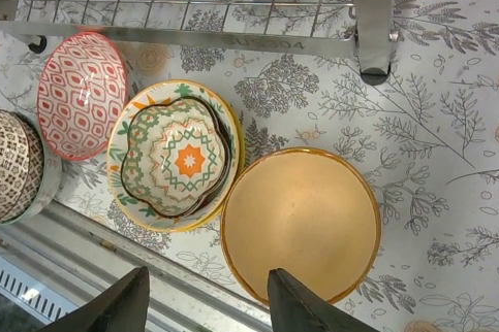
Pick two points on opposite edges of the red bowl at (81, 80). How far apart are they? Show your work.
True size ≈ 11.5 cm
Edges: (55, 151), (106, 38)
Apparent size = √((106 - 55)² + (151 - 38)²) = 124 px
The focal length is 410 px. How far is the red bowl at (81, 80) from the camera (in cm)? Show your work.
Depth = focal length · true size / apparent size = 410 · 11.5 / 124 = 38.0 cm
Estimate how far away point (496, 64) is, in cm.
29.3
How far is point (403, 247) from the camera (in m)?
0.311
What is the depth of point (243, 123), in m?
0.370
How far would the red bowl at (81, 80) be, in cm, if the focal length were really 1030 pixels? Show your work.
Depth = focal length · true size / apparent size = 1030 · 11.5 / 124 = 95.5 cm
